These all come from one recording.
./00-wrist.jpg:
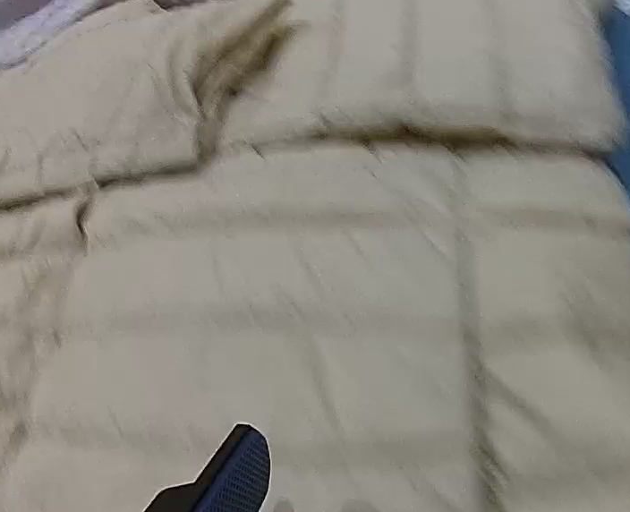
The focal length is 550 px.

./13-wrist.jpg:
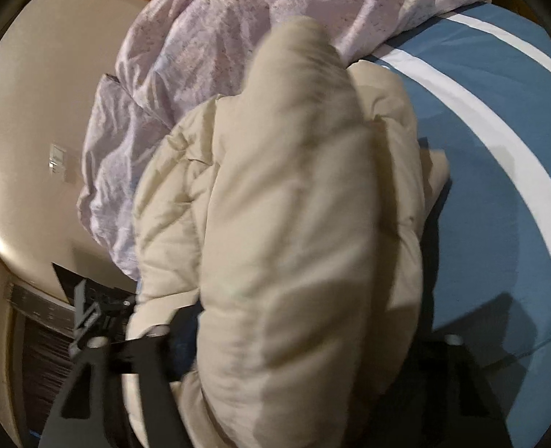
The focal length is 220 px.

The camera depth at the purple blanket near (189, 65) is 240 millimetres.
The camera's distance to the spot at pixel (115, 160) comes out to 408 millimetres.
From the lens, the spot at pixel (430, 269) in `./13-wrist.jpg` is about 100 millimetres away.
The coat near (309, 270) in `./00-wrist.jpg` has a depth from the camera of 206 millimetres.
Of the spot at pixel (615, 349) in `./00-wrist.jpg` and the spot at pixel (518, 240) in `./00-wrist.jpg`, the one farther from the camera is the spot at pixel (518, 240) in `./00-wrist.jpg`.
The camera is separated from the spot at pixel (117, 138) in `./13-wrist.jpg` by 383 millimetres.
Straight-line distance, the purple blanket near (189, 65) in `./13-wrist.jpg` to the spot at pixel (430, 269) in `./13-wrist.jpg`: 353 millimetres.
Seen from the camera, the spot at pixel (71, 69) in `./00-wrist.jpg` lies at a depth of 350 millimetres.
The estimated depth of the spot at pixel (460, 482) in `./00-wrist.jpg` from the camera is 140 millimetres.
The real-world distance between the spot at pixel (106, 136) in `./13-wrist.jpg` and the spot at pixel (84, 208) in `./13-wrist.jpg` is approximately 363 millimetres.
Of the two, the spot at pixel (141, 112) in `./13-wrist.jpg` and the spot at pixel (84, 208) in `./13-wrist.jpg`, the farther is the spot at pixel (84, 208) in `./13-wrist.jpg`.
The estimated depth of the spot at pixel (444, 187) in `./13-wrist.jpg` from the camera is 107 millimetres.
